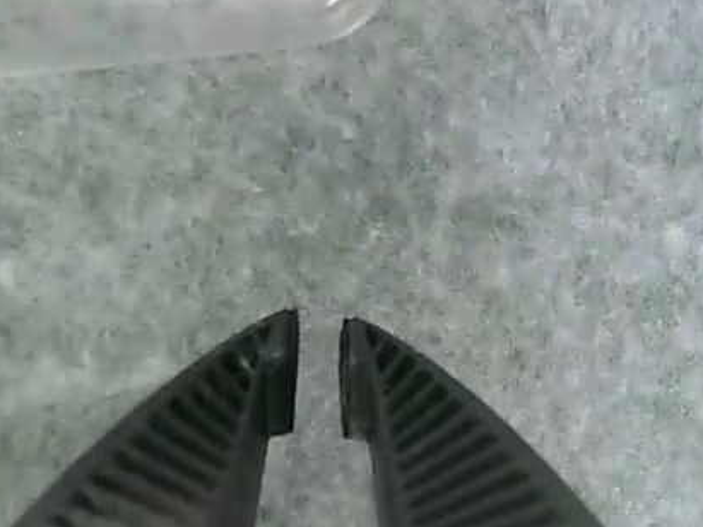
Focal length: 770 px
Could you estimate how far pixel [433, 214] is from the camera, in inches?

6.5 in from the camera.

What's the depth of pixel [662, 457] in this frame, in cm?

It's roughly 18.1 cm from the lens.

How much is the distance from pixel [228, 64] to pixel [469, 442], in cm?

~8.8 cm

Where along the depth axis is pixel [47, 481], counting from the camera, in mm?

Close to 136 mm.

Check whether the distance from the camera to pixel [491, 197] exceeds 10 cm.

Yes

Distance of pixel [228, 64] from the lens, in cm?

It's 15.1 cm away.

